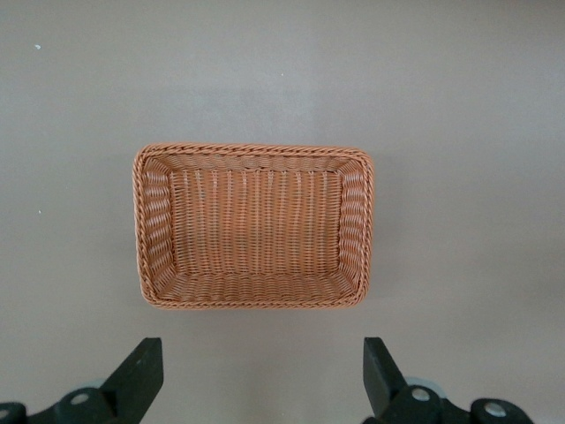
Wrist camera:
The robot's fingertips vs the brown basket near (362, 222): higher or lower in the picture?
lower
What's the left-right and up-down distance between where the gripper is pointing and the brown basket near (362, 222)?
right: 12.6 cm, then up: 2.2 cm
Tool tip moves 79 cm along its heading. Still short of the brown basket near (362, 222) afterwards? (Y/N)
N
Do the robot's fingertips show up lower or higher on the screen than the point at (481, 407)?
higher
